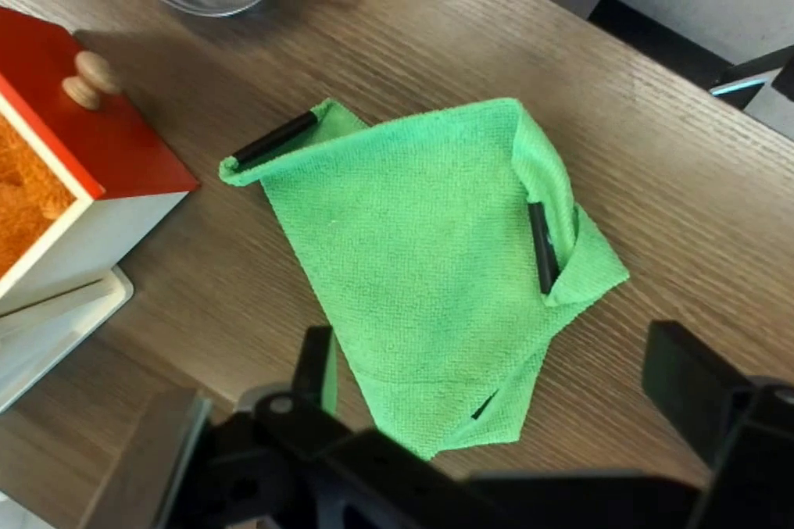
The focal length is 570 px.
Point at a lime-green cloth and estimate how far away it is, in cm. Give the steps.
Position in the image: (426, 250)
Endpoints: (364, 126), (532, 393)
Span in the image = sqrt((532 - 364)**2 + (393 - 126)**2) = 315 px
Physical span ~ 17.3 cm
Depth = focal length * physical span / span in the image = 570 * 17.3 / 315 = 31.3 cm
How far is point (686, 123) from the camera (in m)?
0.279
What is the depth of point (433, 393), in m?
0.333
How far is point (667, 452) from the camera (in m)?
0.319
